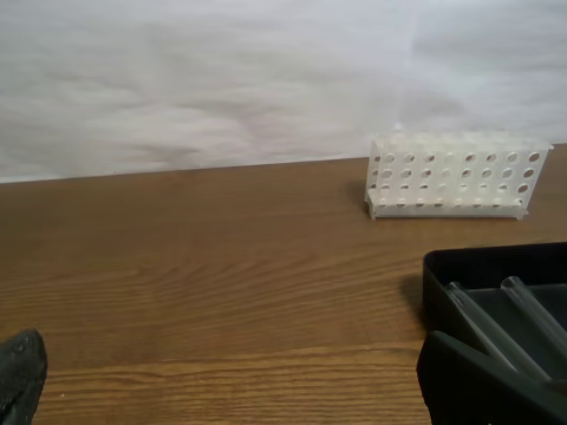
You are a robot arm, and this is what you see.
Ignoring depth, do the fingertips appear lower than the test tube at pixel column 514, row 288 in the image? Yes.
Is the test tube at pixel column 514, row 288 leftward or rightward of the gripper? Right.
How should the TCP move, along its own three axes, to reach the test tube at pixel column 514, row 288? Right by 24.3 cm; down by 13.8 cm; forward by 22.0 cm.
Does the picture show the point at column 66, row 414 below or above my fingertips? Below.
